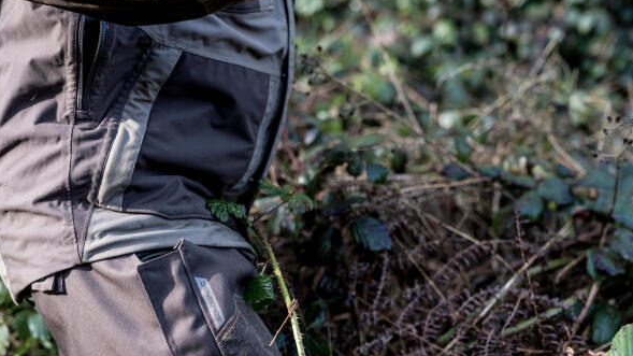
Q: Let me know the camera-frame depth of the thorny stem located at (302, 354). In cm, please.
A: ~116.1 cm.
